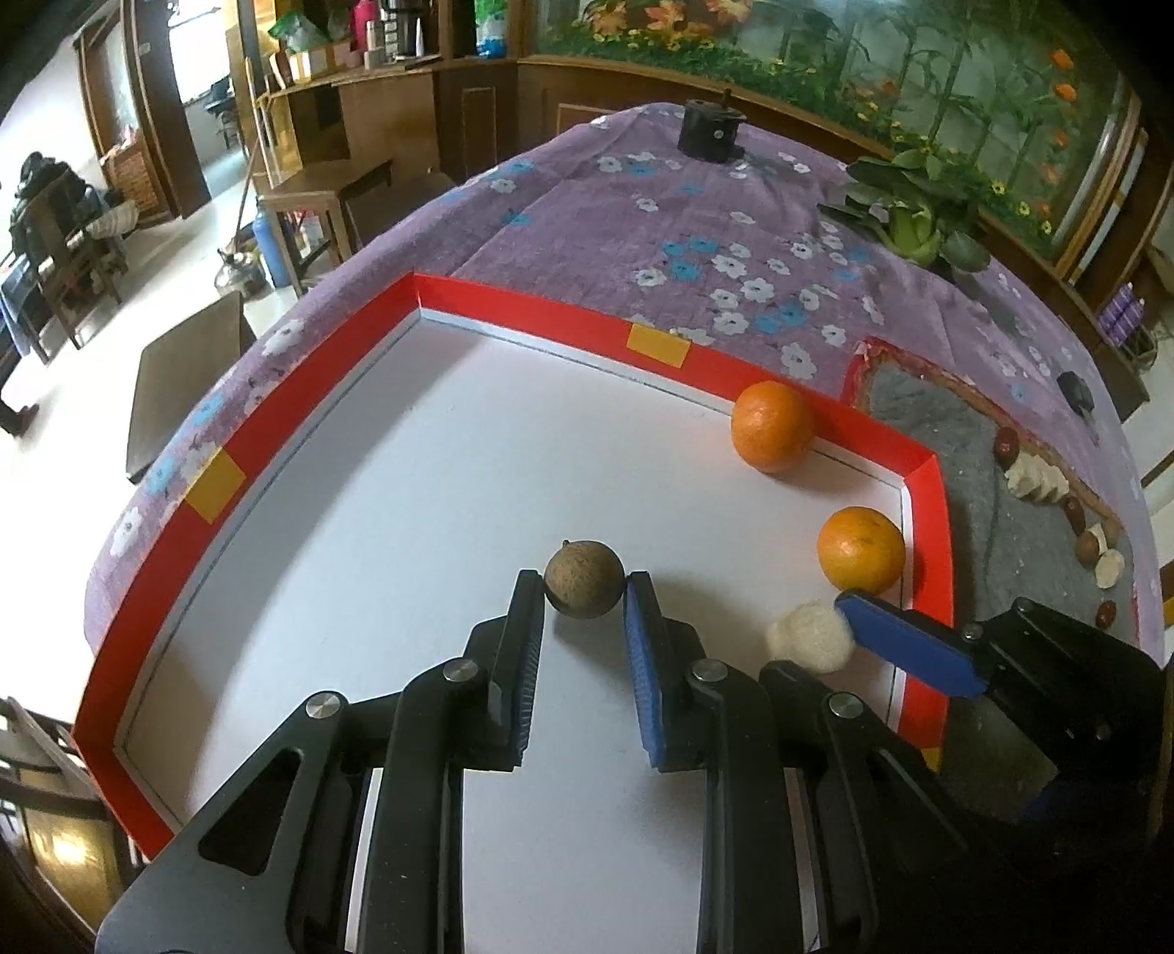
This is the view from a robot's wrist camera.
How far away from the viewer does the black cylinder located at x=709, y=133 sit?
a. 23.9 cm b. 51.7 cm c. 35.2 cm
c
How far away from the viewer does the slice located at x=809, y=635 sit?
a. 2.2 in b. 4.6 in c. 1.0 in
b
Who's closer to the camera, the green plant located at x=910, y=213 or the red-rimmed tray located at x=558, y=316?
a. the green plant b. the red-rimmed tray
b
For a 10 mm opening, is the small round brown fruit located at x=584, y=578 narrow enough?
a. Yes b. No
b
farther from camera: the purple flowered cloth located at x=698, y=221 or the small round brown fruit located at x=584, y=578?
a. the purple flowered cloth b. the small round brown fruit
a
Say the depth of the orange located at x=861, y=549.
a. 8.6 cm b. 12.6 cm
b
